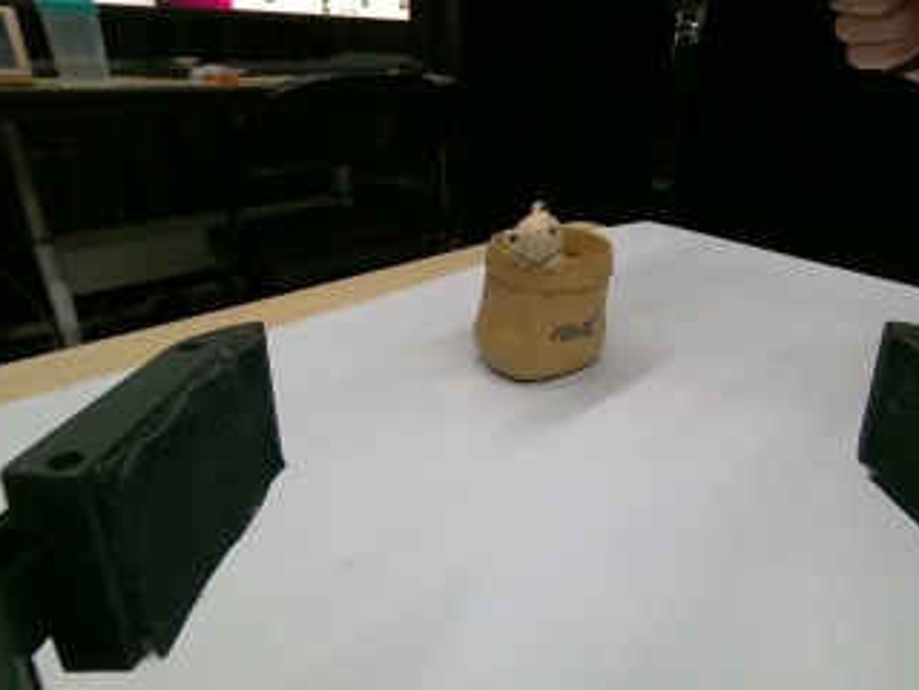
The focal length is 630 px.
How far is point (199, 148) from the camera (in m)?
2.06
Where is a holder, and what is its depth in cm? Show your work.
Position in the image: (544, 306)
Endpoints: (533, 380), (553, 217)
Size in the image = √((553 − 533)² + (380 − 217)²) = 164 px
True size ≈ 9.8 cm
Depth = focal length × true size / size in the image = 630 × 9.8 / 164 = 37.6 cm
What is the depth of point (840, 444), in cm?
33.8
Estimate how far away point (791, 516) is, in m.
0.28
